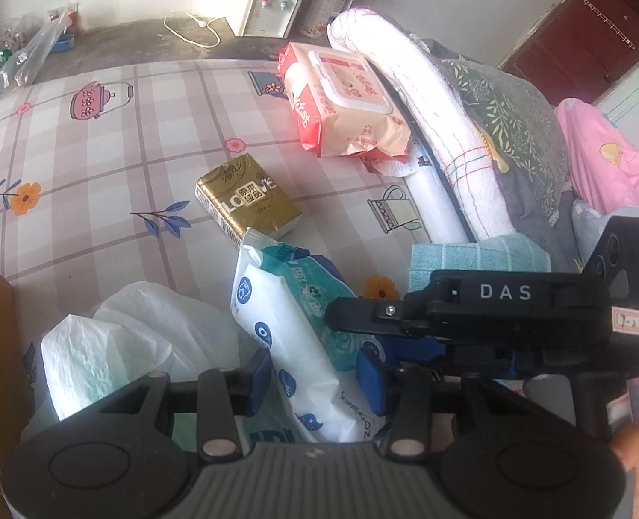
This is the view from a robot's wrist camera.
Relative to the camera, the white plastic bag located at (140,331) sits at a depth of 10.9 cm.
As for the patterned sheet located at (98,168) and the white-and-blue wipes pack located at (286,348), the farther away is the patterned sheet.
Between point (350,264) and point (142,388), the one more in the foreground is point (142,388).
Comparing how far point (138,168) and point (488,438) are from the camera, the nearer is point (488,438).
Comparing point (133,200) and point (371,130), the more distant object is point (371,130).
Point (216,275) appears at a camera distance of 23.1 cm.
